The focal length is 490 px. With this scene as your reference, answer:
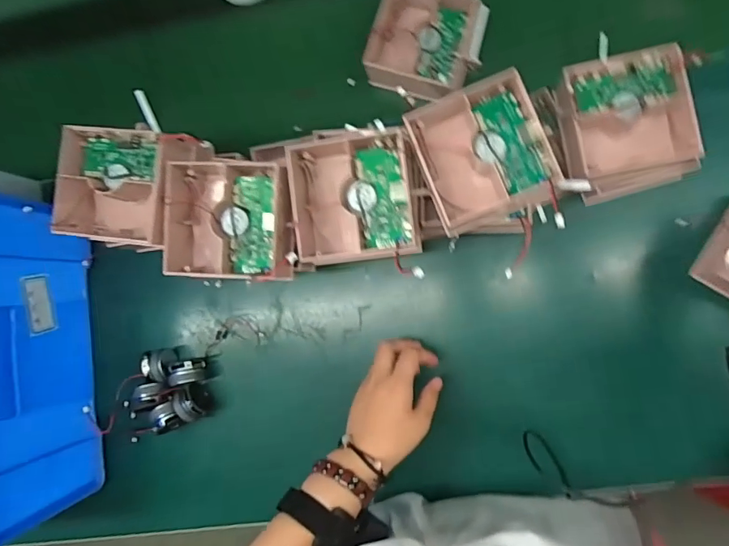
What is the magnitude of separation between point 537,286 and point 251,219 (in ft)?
1.248

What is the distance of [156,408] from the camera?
0.553 metres

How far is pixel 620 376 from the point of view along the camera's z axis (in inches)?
23.12

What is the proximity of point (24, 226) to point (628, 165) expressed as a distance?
611 mm

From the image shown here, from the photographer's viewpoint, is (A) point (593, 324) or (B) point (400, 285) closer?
(B) point (400, 285)

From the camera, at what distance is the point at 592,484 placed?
22.34 inches

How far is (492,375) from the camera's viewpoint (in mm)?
613

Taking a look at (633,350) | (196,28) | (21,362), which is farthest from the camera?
(196,28)

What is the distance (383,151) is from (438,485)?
37.0 cm

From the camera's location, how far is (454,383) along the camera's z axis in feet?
1.941

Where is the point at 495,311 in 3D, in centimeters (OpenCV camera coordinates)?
(17.0, 5.0, 62.0)

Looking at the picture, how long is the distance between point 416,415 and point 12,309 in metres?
0.404

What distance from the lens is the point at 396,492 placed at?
514 millimetres

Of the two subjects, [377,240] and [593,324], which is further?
[593,324]

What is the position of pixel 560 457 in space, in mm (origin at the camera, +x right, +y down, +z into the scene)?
(242, 226, 582)

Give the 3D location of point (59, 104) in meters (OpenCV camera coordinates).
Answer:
(-0.441, -0.245, 0.739)

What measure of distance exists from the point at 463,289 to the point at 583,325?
0.163m

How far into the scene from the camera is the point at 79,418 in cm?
59.5

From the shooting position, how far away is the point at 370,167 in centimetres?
41.9

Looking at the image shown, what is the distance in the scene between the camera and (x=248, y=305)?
576mm

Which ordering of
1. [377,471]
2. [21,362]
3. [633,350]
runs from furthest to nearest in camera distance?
[633,350], [21,362], [377,471]

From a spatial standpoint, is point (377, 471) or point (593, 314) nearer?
point (377, 471)

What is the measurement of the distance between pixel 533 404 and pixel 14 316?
22.85 inches
